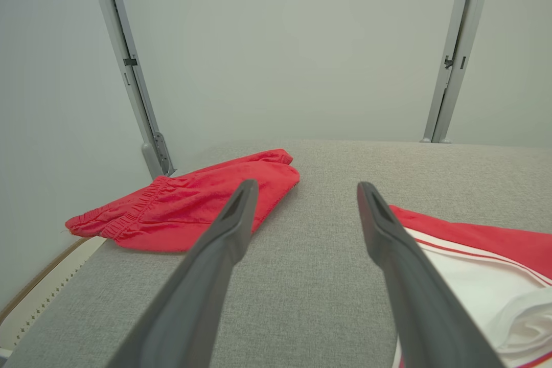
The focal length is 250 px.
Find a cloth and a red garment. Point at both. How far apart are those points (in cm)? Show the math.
Cloth: at (521, 275), depth ~ 21.0 cm
Red garment: at (157, 220), depth ~ 28.8 cm
Gap in the image plane ~ 36.0 cm
Depth gap = 28.8 - 21.0 = 7.8 cm
Straight-line distance = sqrt(gap in the image plane**2 + depth gap**2) = sqrt(36.0**2 + 7.8**2) = 36.8 cm
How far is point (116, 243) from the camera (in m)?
0.29
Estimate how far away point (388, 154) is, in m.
0.45
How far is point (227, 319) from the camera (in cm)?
20.8
